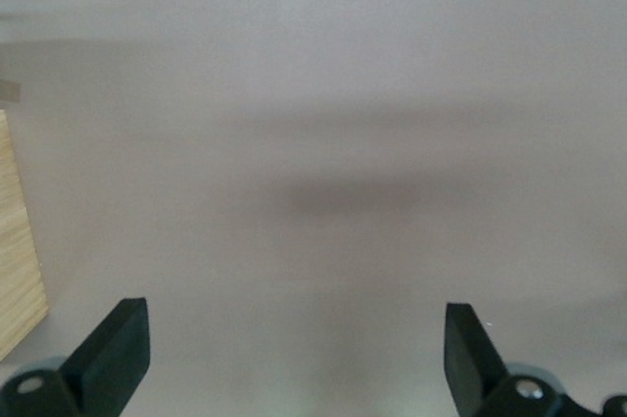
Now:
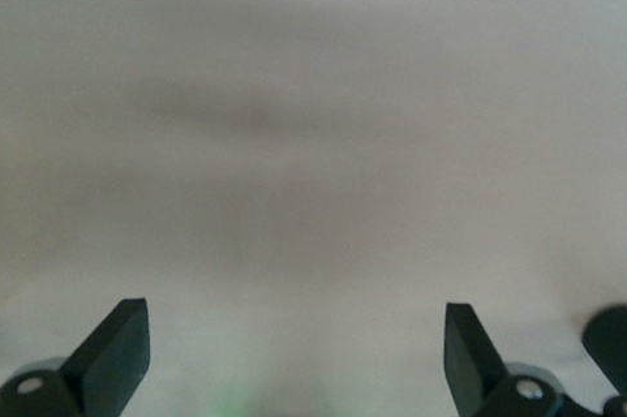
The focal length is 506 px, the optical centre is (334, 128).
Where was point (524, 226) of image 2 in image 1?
[541, 185]
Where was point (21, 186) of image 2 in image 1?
[54, 192]
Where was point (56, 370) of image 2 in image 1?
on the gripper
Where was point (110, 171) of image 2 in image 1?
[121, 170]
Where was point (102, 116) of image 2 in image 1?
[107, 120]
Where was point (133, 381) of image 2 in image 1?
on the gripper
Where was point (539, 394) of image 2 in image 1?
on the gripper
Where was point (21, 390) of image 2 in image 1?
on the gripper
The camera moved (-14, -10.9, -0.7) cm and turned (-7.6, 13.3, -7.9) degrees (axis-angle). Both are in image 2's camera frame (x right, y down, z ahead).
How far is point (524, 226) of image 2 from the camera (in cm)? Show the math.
In image 1: (541, 185)
Lens distortion: small
Without the rotation = (541, 185) rotated by (7.6, -13.3, 7.9) degrees = (408, 134)
Disparity in x = 408 − 524 = -116 px
Pixels from centre = 408 − 334 = 74 px
Depth = (focal length × move right − pixels from centre × move ahead) / disparity = (506 × (-14) − 74 × (-0.7)) / (-116) = (-7084 − (-51.8)) / (-116) = -7032.2 / (-116) = 60.6 cm
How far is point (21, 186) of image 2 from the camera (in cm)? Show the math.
In image 1: (54, 192)
Lens distortion: small
Without the rotation = (54, 192) rotated by (7.6, -13.3, 7.9) degrees = (-127, 75)
Disparity in x = -127 − 21 = -148 px
Pixels from centre = -127 − 334 = -461 px
Depth = (focal length × move right − pixels from centre × move ahead) / disparity = (506 × (-14) − (-461) × (-0.7)) / (-148) = (-7084 − 322.7) / (-148) = -7406.7 / (-148) = 50.0 cm
